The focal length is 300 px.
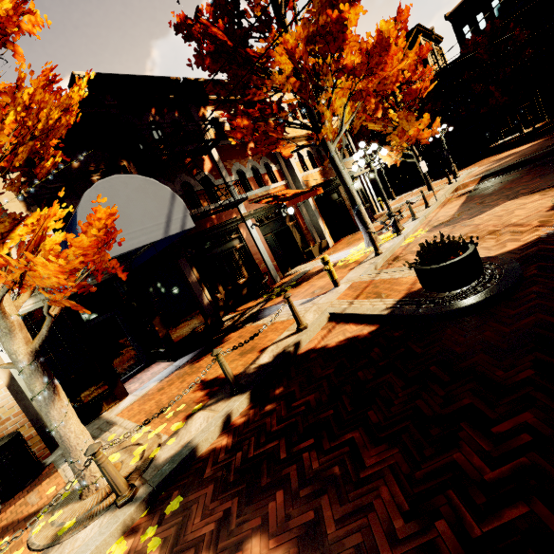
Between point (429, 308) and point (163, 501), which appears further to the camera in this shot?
point (429, 308)

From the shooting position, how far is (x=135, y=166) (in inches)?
366

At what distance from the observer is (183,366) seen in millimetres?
8371

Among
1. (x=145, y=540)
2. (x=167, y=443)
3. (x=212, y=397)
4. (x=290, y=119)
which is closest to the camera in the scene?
(x=145, y=540)

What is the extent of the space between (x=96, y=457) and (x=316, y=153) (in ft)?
57.0

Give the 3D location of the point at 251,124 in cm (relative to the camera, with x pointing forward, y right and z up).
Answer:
(915, -75, 464)

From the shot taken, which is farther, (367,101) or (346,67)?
(367,101)

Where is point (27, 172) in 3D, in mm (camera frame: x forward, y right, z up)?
(5046, -4068, 1716)

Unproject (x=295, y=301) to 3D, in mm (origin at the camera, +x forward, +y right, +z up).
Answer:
(9177, 570, -720)

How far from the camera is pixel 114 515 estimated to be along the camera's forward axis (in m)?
3.77

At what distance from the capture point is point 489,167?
17728 millimetres

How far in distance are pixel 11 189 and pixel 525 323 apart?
25.4 feet

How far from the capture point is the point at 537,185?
912 centimetres

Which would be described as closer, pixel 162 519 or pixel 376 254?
pixel 162 519

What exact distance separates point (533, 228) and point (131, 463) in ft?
28.4

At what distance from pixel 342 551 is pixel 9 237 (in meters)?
6.10

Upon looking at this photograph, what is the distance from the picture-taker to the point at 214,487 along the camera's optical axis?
3.62 meters

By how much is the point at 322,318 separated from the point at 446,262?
2.80 m

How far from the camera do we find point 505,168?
14.8m

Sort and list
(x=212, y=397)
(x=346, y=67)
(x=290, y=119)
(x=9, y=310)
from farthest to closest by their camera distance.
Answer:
1. (x=290, y=119)
2. (x=346, y=67)
3. (x=212, y=397)
4. (x=9, y=310)

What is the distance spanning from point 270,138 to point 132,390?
9.90 metres

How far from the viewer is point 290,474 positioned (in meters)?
3.24

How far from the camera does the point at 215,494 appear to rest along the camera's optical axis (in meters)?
3.50
